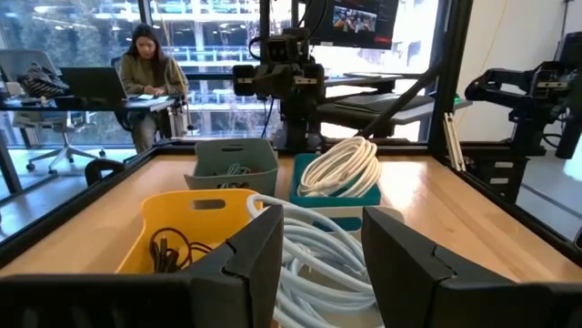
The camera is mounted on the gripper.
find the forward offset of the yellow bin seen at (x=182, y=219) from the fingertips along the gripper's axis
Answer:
~23.7 cm
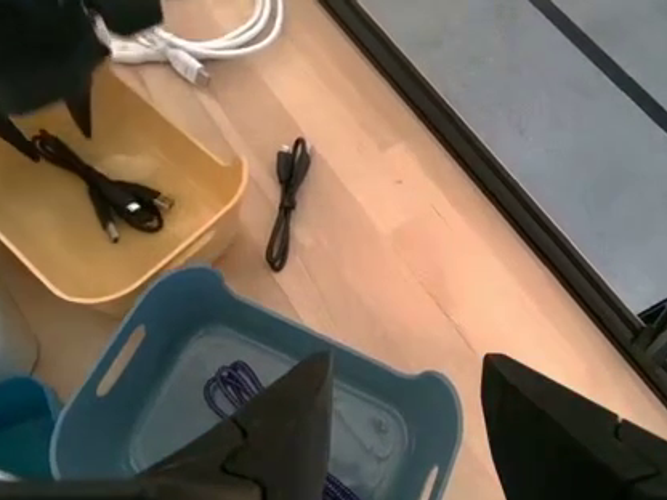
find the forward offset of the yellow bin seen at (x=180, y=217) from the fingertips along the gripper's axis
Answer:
~30.7 cm
